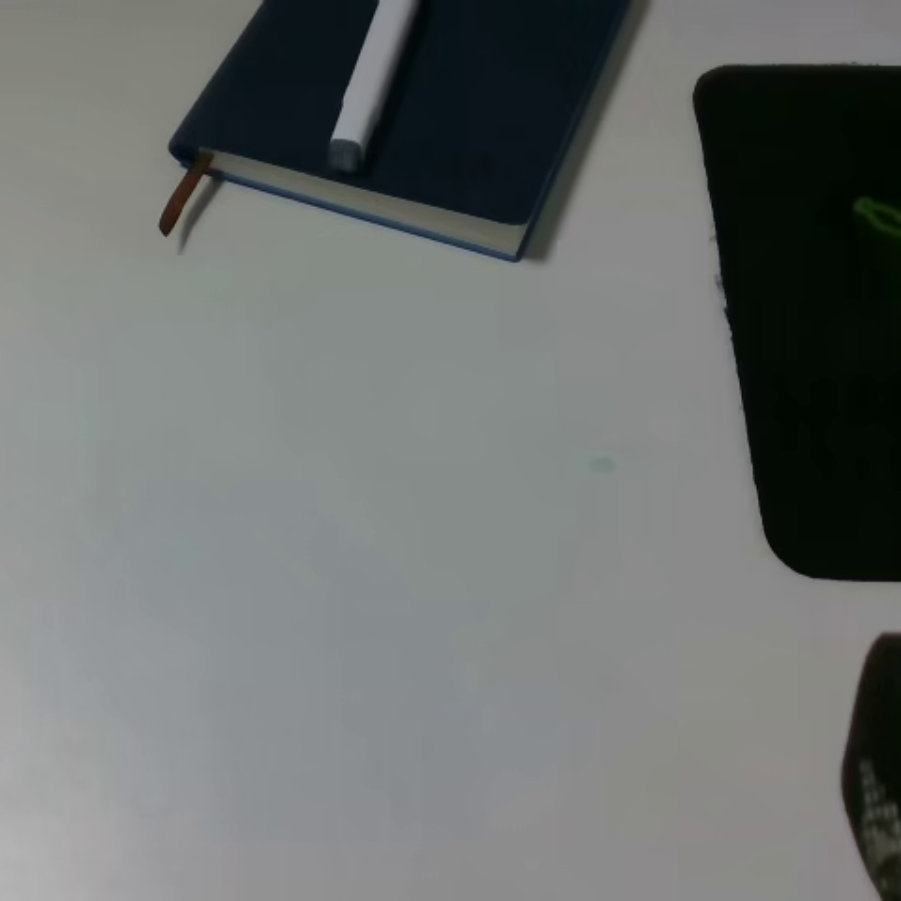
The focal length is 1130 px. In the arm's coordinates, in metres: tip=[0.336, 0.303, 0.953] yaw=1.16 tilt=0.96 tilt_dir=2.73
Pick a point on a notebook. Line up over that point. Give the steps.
Notebook: at (494, 79)
Where the gripper would land: below the picture
Offset right in the picture ≈ 0.070 m
Offset up in the picture ≈ 0.351 m
Picture right, in the arm's axes = (cos(yaw), sin(yaw)) = (cos(1.16), sin(1.16)) = (0.399, 0.917)
Picture up, in the arm's axes = (-sin(yaw), cos(yaw)) = (-0.917, 0.399)
Move = offset right * picture right + offset up * picture up = 0.070 * (0.399, 0.917) + 0.351 * (-0.917, 0.399) = (-0.294, 0.204) m
Target = tip + move = (0.336, 0.303) + (-0.294, 0.204) = (0.042, 0.507) m
Distance to move = sqrt((-0.294)^2 + 0.204^2) = 0.358 m
Lined up to begin with (within 0.02 m)? 0.358 >= 0.02, so no
